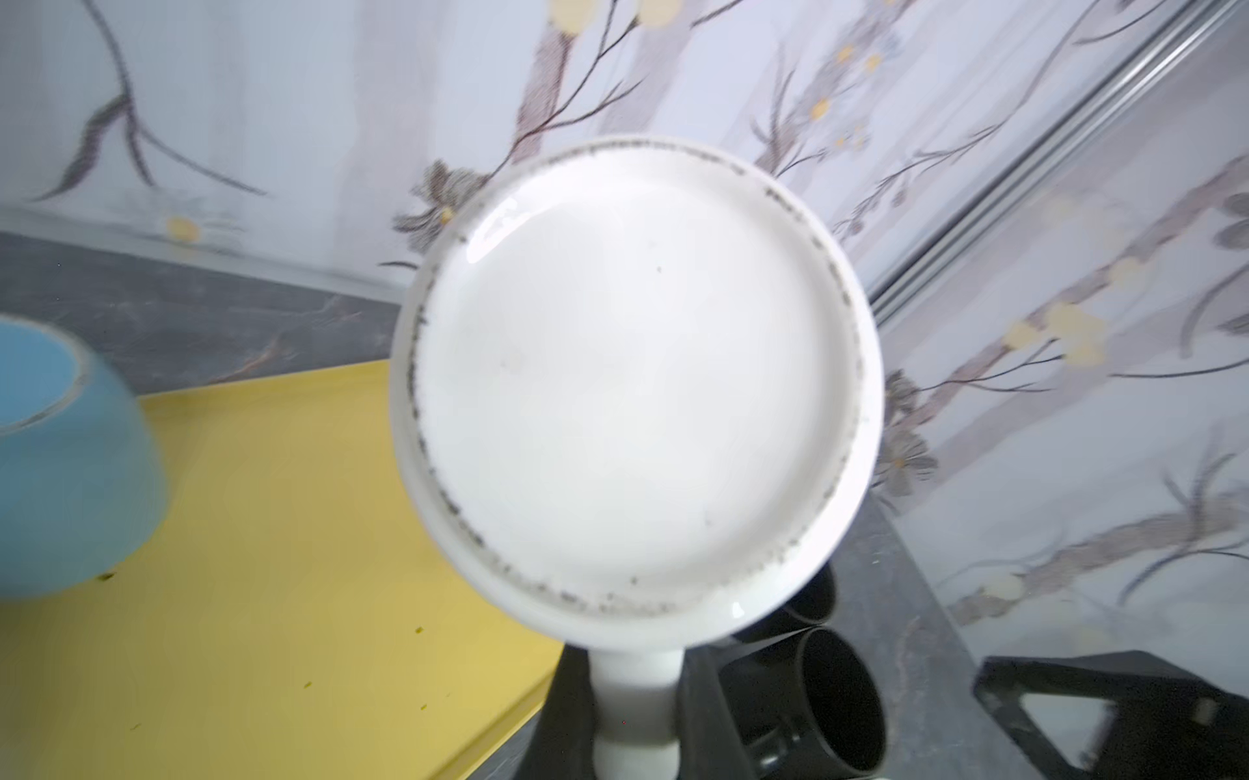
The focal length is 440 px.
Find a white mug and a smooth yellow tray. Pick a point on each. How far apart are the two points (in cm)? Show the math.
White mug: pixel (635, 359), depth ≈ 7.0 cm
Smooth yellow tray: pixel (288, 643), depth ≈ 23.6 cm
Gap across the image ≈ 23.3 cm
Depth gap = 23.6 - 7.0 = 16.6 cm
Distance = √(gap across the image² + depth gap²) = √(23.3² + 16.6²) = 28.6 cm
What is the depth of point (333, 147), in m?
0.351
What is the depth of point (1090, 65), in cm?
54.4
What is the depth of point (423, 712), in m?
0.248
